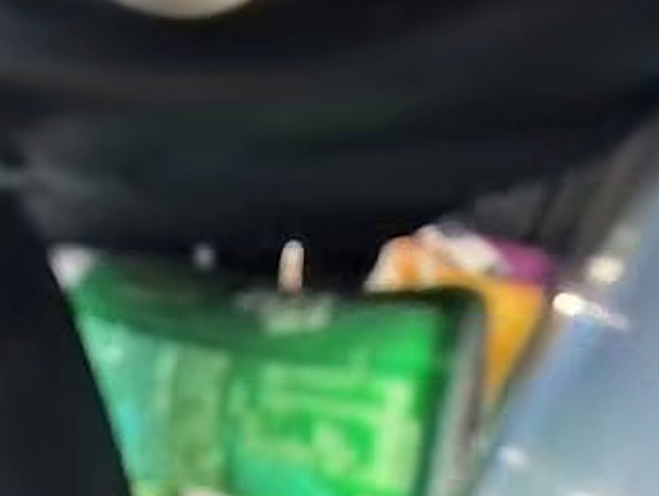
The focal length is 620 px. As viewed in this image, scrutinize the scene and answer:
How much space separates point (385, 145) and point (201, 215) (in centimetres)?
2.1

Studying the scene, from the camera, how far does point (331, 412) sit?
0.253ft

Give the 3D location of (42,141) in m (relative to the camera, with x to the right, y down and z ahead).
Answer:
(-0.024, -0.009, 0.053)

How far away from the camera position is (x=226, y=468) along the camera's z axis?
0.078m

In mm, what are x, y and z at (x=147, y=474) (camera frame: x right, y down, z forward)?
(-25, 31, 80)

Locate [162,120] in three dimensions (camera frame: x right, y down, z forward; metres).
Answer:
(-0.014, -0.010, 0.052)

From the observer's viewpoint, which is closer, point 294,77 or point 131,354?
point 294,77

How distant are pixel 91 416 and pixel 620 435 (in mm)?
77

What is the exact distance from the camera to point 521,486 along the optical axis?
7.6 centimetres

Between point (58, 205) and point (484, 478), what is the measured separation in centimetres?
6.0

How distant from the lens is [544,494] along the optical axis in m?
0.084

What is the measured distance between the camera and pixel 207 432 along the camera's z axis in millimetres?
80

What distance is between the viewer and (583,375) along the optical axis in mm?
98

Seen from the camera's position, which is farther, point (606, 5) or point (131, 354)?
point (131, 354)

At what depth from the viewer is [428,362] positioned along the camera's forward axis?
0.247 ft

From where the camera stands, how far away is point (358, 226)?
7.2 cm

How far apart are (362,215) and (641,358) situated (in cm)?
5.5

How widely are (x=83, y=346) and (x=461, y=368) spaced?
4.4cm

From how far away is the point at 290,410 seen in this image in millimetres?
78

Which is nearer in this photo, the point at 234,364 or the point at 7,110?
the point at 7,110
